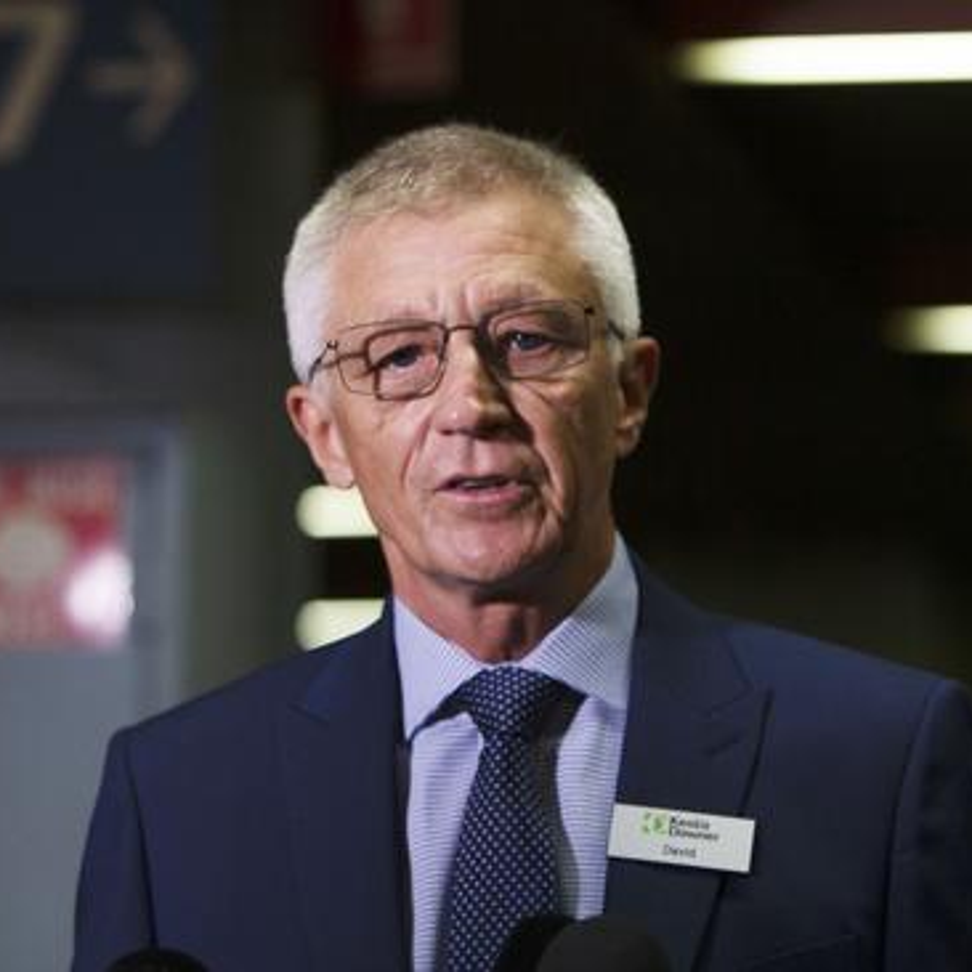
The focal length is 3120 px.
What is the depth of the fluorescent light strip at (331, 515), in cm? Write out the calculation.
Endpoints: (296, 521), (372, 522)
Real size ≈ 20.4 cm
Size in the image = √((372 − 296)² + (522 − 521)²) = 76 px
Depth = focal length × real size / size in the image = 3120 × 20.4 / 76 = 837.5 cm
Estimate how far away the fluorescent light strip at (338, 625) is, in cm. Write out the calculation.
Endpoints: (296, 617), (380, 616)
Real size ≈ 16.2 cm
Size in the image = √((380 − 296)² + (617 − 616)²) = 84 px
Depth = focal length × real size / size in the image = 3120 × 16.2 / 84 = 601.7 cm
